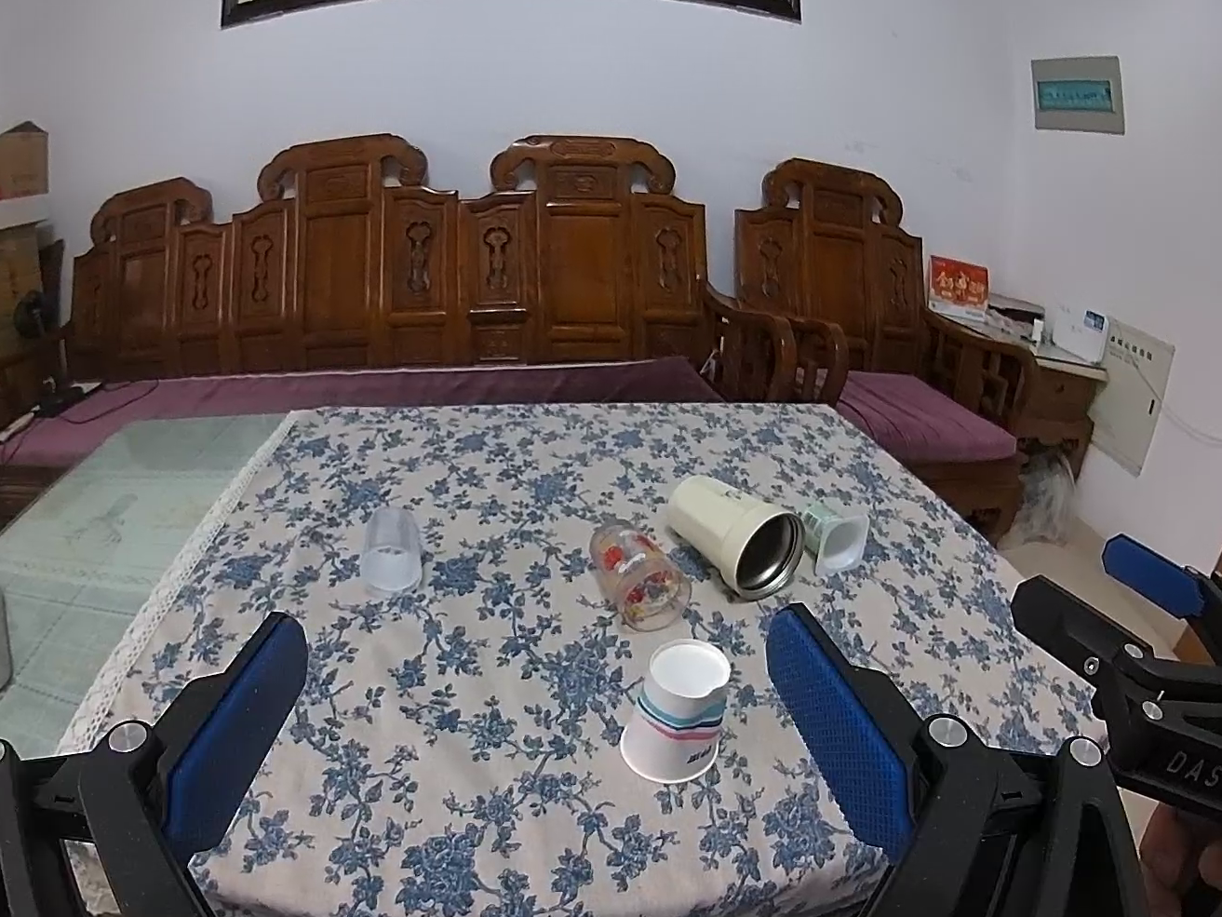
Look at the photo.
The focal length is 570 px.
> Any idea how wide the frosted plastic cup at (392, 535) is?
About 0.054 m.
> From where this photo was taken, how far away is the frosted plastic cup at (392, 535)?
About 0.514 m.
